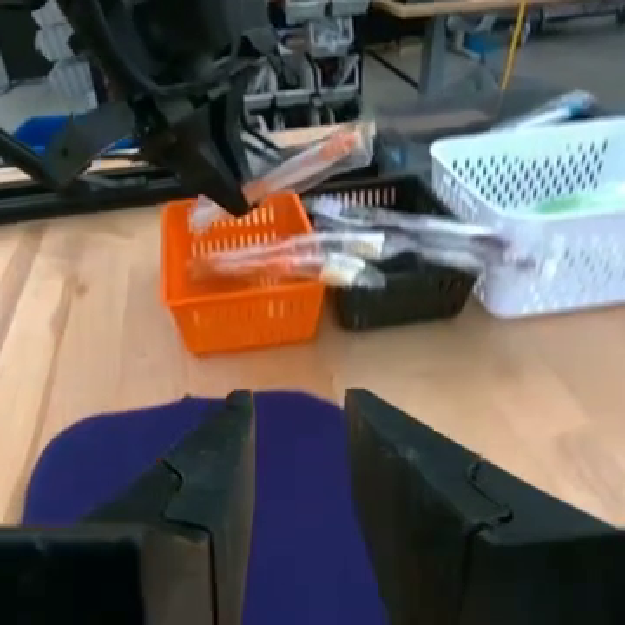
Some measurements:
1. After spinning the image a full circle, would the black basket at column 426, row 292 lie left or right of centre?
right
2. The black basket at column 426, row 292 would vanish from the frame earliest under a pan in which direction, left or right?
left
